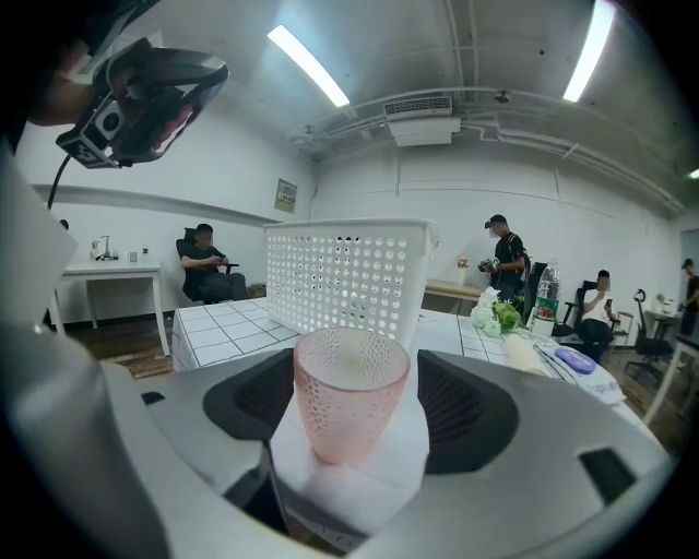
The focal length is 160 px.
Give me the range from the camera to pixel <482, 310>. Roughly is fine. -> 0.4 m
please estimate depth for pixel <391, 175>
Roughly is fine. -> 2.6 m
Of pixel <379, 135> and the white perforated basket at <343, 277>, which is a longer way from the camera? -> Pixel <379, 135>
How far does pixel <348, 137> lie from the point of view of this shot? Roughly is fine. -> 2.7 m
